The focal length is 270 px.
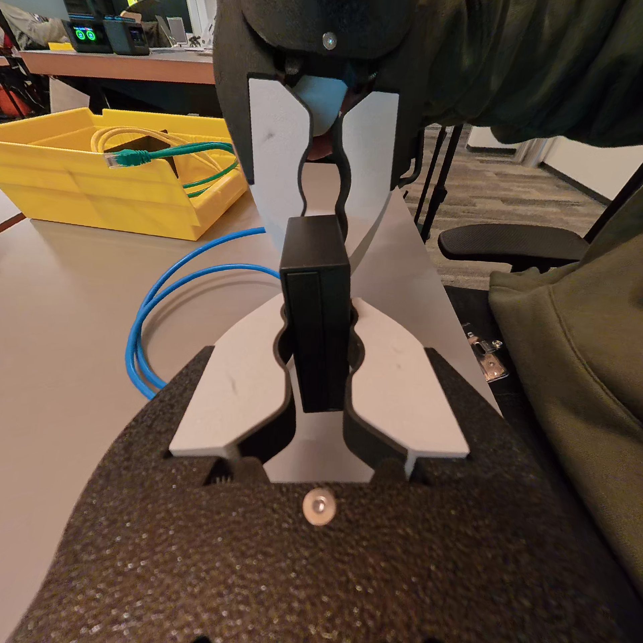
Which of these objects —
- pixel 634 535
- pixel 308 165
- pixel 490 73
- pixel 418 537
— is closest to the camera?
pixel 418 537

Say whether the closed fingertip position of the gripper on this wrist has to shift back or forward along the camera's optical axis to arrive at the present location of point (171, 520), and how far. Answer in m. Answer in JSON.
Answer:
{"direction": "back", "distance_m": 0.096}

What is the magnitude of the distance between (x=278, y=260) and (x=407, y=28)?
0.253m

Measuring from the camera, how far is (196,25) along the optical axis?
472.1cm

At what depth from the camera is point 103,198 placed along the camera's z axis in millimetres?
338

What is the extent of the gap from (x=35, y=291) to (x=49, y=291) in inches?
0.57

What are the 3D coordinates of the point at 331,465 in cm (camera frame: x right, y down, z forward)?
(0.7, 9.6, 17.9)

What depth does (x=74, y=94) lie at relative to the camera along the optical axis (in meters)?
2.332

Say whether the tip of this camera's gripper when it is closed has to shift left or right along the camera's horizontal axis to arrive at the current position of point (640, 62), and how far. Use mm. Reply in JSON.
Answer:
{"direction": "right", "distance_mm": 235}

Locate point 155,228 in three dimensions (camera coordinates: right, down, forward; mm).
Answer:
(-222, -124, 360)

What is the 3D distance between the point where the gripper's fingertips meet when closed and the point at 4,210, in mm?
568

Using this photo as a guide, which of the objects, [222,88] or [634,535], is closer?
[222,88]

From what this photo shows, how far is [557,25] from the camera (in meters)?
0.186

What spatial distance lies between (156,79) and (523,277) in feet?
2.445

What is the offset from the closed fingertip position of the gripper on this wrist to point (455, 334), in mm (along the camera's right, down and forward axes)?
(133, 24, 122)

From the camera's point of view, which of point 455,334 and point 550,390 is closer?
point 550,390

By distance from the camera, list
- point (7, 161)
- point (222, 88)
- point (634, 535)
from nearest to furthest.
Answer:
point (222, 88)
point (634, 535)
point (7, 161)

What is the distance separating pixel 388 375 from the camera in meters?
0.082

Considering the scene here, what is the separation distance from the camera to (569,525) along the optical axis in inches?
7.11

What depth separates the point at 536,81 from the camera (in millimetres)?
210

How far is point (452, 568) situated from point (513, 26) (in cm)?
28.9

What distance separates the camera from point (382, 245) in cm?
37.6

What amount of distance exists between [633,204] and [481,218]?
2.202 meters

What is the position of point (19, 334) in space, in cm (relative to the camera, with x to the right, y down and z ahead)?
(-27.5, 1.2, 24.6)

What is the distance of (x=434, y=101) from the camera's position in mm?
212

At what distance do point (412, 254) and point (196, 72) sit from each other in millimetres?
568

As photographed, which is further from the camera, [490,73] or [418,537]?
[490,73]
